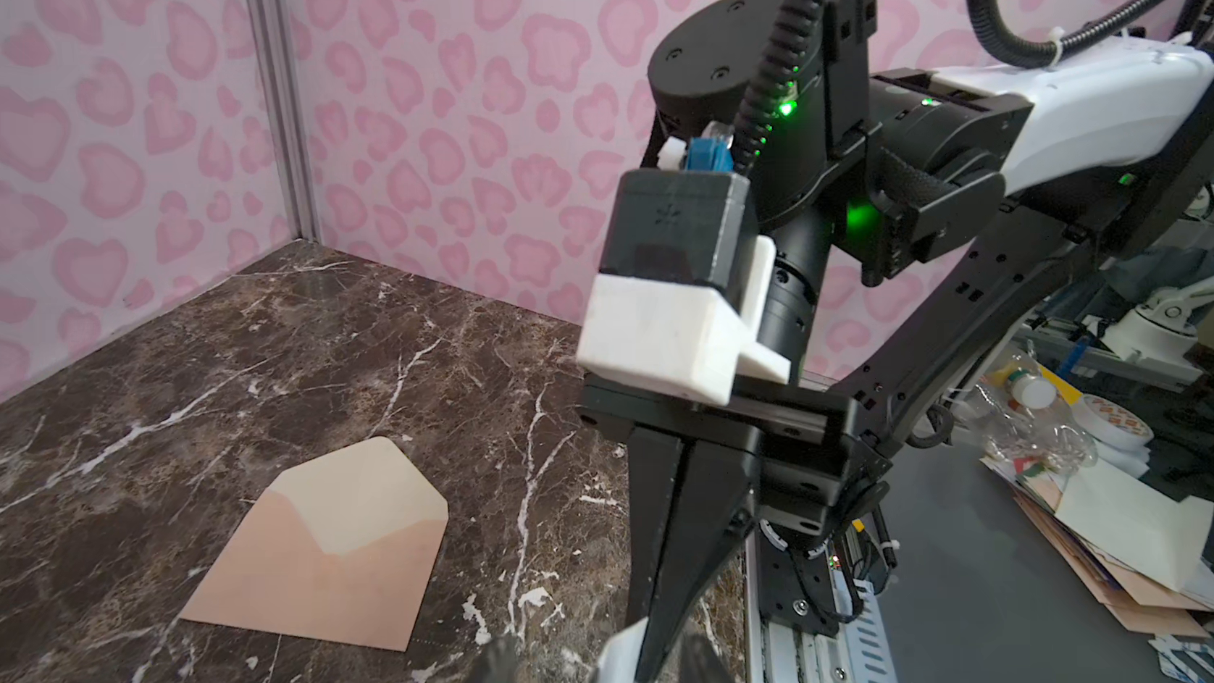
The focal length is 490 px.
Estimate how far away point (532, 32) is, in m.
0.602
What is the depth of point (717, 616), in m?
0.429
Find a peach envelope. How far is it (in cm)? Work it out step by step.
Pixel: (324, 551)
Edges: (303, 637), (331, 452)
Apparent span = sqrt((331 - 303)**2 + (637 - 452)**2) = 187 px
Actual span ~ 16.0 cm
Distance from the camera = focal length * actual span / apparent span = 490 * 16.0 / 187 = 41.9 cm
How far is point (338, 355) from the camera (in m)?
0.581
